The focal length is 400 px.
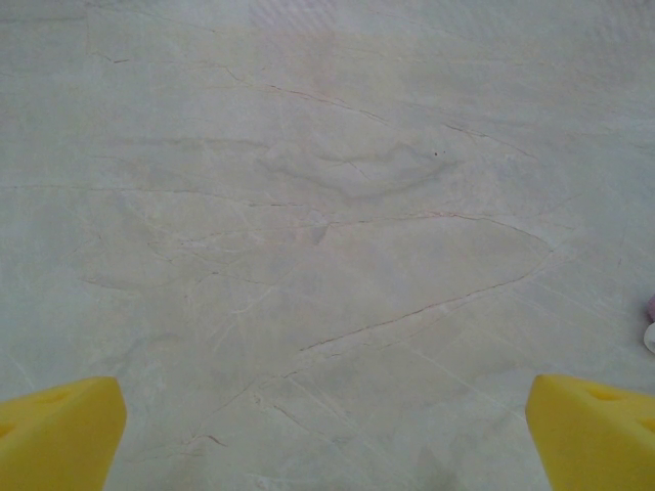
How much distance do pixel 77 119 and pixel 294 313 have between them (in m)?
0.16

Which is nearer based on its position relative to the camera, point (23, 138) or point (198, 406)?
point (198, 406)

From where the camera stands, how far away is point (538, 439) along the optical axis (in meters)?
0.09

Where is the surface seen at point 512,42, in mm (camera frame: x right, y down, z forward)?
(132, -141, 275)

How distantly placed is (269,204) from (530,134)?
0.15 meters

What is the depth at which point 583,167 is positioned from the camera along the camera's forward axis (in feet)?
0.68

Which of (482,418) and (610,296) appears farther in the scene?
(610,296)

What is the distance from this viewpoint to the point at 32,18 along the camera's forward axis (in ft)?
0.89

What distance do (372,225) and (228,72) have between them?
140 millimetres

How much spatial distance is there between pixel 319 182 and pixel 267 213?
0.101 feet

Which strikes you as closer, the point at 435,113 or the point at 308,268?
the point at 308,268

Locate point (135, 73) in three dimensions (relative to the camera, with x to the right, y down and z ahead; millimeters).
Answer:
(-112, -104, 239)

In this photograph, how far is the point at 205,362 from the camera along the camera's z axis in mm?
142

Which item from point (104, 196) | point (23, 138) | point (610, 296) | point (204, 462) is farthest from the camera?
point (23, 138)

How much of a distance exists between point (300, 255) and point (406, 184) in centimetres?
6.5

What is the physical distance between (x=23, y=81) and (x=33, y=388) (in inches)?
7.45

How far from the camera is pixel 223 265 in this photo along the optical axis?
0.542ft

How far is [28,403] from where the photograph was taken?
0.267 feet

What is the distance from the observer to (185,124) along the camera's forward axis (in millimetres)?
214

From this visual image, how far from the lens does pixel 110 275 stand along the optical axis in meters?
0.16

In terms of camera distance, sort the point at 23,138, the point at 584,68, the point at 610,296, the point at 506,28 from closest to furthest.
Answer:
1. the point at 610,296
2. the point at 23,138
3. the point at 584,68
4. the point at 506,28

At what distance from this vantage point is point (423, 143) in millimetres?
212

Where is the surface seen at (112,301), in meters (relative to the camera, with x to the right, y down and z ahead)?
(-0.081, 0.021, 0.154)
